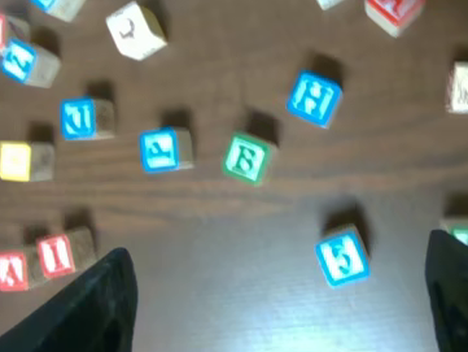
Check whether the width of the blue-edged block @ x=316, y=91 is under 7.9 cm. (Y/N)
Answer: Y.
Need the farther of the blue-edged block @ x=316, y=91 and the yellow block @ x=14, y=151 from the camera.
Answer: The yellow block.
